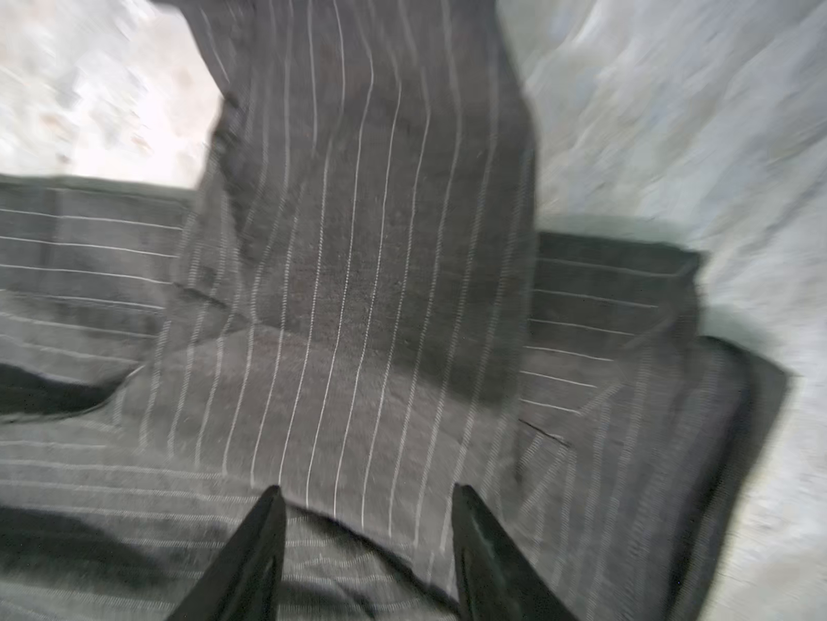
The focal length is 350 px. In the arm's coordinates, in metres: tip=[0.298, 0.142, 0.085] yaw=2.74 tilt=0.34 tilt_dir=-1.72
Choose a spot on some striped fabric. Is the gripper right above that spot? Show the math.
Striped fabric: pixel (120, 358)
Where the gripper would land: (372, 410)
Gap right in the picture ~ -0.122 m
Gap up in the picture ~ 0.017 m
Picture right, in the arm's axes = (cos(yaw), sin(yaw)) = (cos(2.74), sin(2.74)) = (-0.920, 0.391)
Picture up, in the arm's axes = (-sin(yaw), cos(yaw)) = (-0.391, -0.920)
Move = gap right * picture right + gap up * picture up = -0.122 * (-0.920, 0.391) + 0.017 * (-0.391, -0.920) = (0.106, -0.063) m
Goal = tip + move = (0.298, 0.142) + (0.106, -0.063) = (0.404, 0.079) m
Length of the move = sqrt(0.106**2 + (-0.063)**2) = 0.123 m
Lined up (within 0.02 m)? 0.123 >= 0.02, so no
